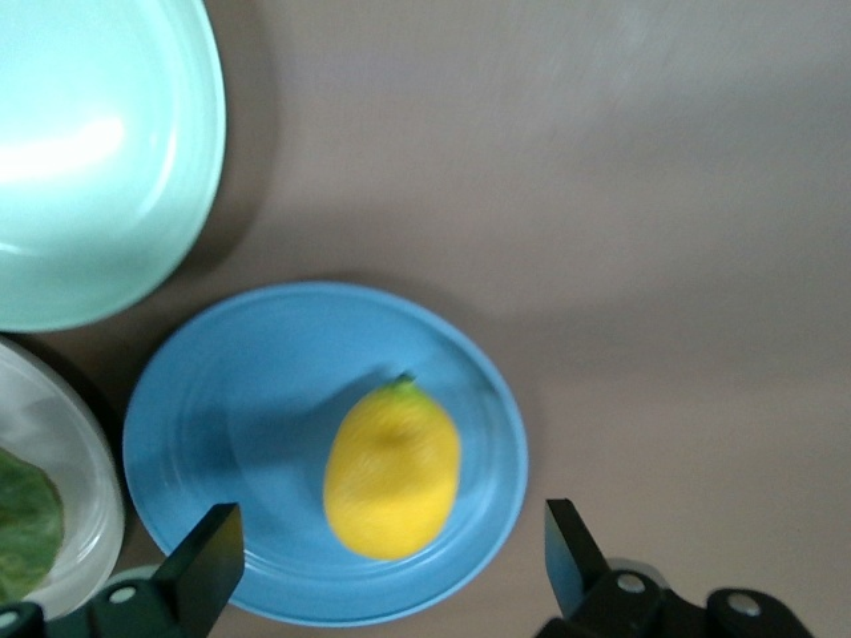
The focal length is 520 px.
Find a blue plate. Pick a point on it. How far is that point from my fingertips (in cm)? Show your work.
Where the fingertips would meet: at (394, 508), depth ~ 16.4 cm
Blue plate: at (238, 412), depth ~ 26.5 cm
Forward = object depth - fingertip depth = 26.5 - 16.4 = 10.1 cm
Right of the fingertips ~ -8.7 cm
Down from the fingertips ~ -1.2 cm
Straight-line distance = sqrt(forward**2 + right**2 + down**2) = sqrt(10.1**2 + (-8.7)**2 + (-1.2)**2) = 13.4 cm
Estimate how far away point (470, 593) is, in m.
0.312
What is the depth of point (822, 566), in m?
0.309
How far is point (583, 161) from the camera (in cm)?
23.2
